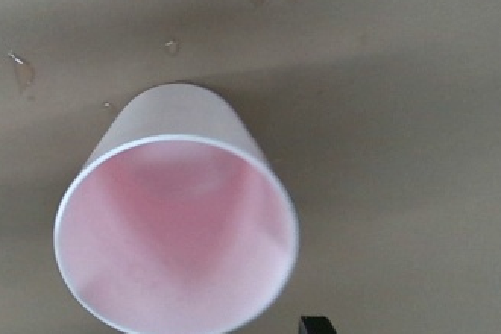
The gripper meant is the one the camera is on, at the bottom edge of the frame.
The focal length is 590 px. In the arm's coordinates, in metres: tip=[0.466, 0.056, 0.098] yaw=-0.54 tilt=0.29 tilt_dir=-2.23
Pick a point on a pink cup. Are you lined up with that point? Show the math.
Pink cup: at (164, 176)
Going straight down, the gripper lands at: (148, 161)
Error right in the image ≈ 0.007 m
Error up in the image ≈ -0.008 m
Image right, in the arm's axes = (cos(yaw), sin(yaw)) = (cos(-0.54), sin(-0.54)) = (0.858, -0.514)
Image up, in the arm's axes = (-sin(yaw), cos(yaw)) = (0.514, 0.858)
Move = error right × image right + error up × image up = 0.007 × (0.858, -0.514) + (-0.008) × (0.514, 0.858) = (0.002, -0.010) m
Target = tip + move = (0.466, 0.056) + (0.002, -0.010) = (0.468, 0.046) m
Distance to move = √(0.002² + (-0.010)²) = 0.010 m
Lined up (within 0.02 m)? 0.010 < 0.02, so yes
